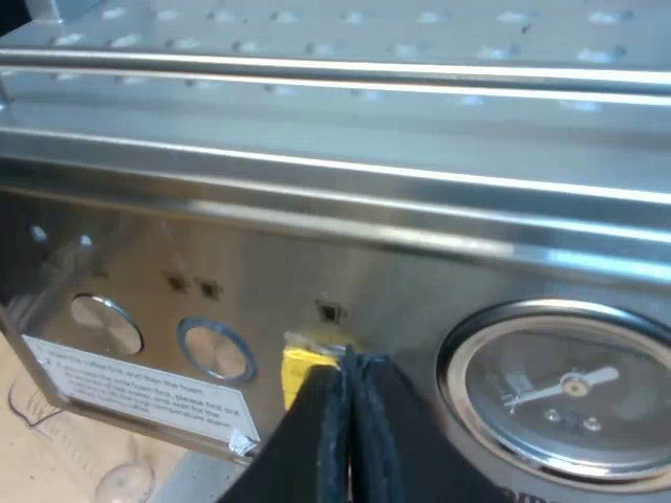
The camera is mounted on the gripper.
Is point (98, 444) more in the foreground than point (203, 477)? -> No
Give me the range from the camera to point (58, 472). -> 46.6 centimetres
